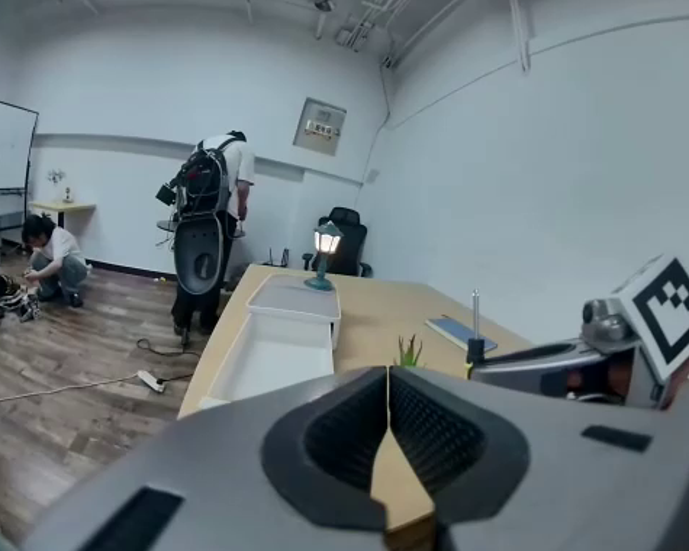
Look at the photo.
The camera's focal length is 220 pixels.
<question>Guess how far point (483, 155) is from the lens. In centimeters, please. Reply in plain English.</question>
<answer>Point (483, 155) appears at a camera distance of 92.3 cm.</answer>
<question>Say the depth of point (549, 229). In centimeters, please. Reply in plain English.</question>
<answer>Point (549, 229) sits 61.8 cm from the camera.</answer>
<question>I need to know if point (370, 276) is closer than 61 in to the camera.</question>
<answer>no</answer>
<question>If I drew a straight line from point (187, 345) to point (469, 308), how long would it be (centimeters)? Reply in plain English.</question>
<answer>The Euclidean distance from point (187, 345) to point (469, 308) measures 181.6 cm.</answer>
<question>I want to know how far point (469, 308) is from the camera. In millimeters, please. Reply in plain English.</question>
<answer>The range from the camera to point (469, 308) is 994 mm.</answer>
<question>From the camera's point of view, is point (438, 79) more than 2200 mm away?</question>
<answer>no</answer>
